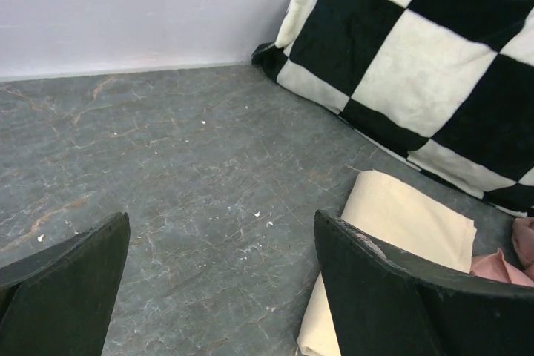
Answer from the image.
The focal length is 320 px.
Lateral shift needed to align the end effector with the cloth at pixel x=391, y=211 (cm)? Number only. Positive means right.
Answer:
25.7
How far does the hand have to reach forward to get level with the cloth at pixel x=391, y=211 (cm)? Number only.
Answer:
18.9
